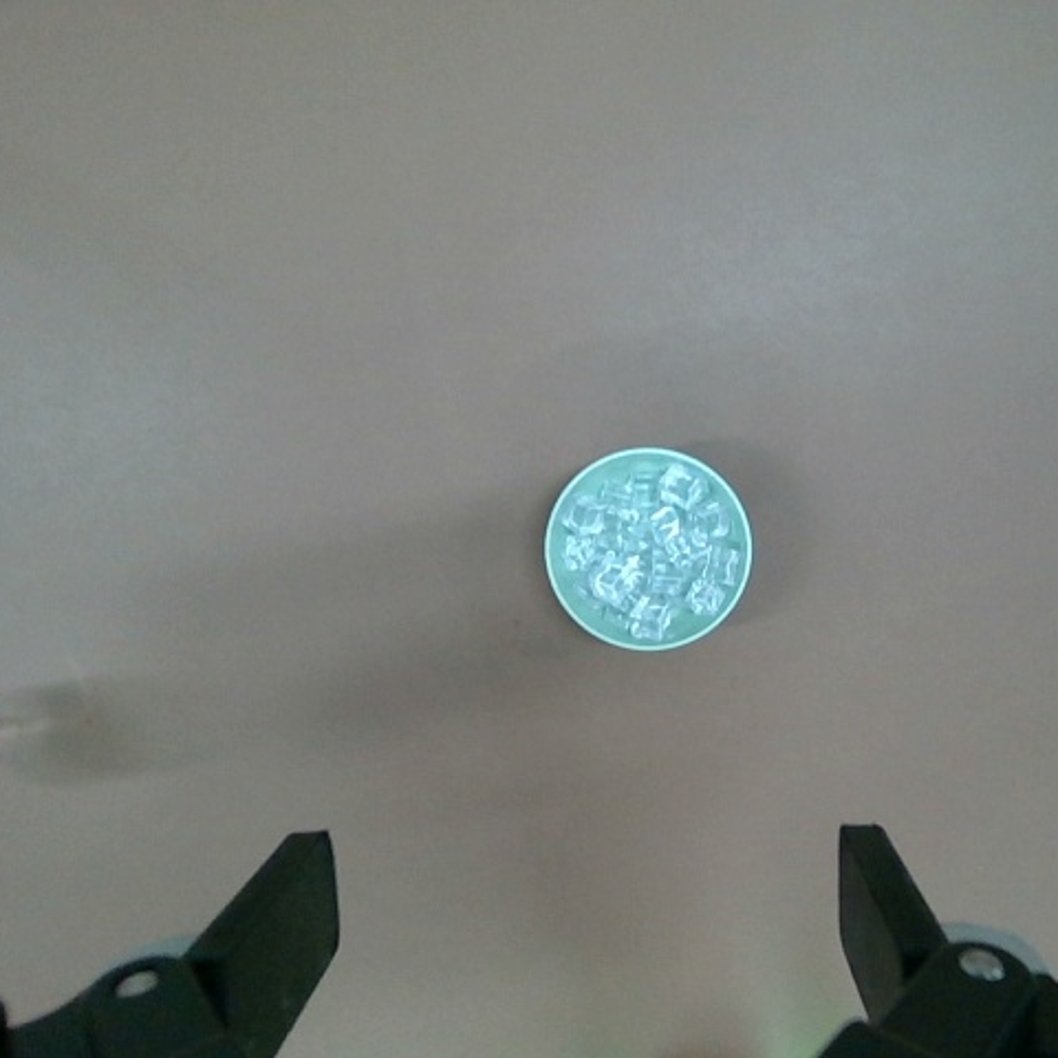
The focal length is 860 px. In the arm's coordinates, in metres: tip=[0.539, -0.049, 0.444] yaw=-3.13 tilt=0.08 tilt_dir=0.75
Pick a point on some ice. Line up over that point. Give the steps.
Ice: at (644, 549)
Where the gripper would land: (656, 518)
Error right in the picture ≈ -0.008 m
Error up in the picture ≈ -0.021 m
Picture right, in the arm's axes = (cos(yaw), sin(yaw)) = (cos(-3.13), sin(-3.13)) = (-1.000, -0.012)
Picture up, in the arm's axes = (-sin(yaw), cos(yaw)) = (0.012, -1.000)
Move = error right · picture right + error up · picture up = -0.008 · (-1.000, -0.012) + (-0.021) · (0.012, -1.000) = (0.008, 0.021) m
Target = tip + move = (0.539, -0.049) + (0.008, 0.021) = (0.547, -0.028) m
Length of the move = √(0.008² + 0.021²) = 0.022 m
Lined up to begin with (within 0.02 m)? 0.022 ≥ 0.02, so no
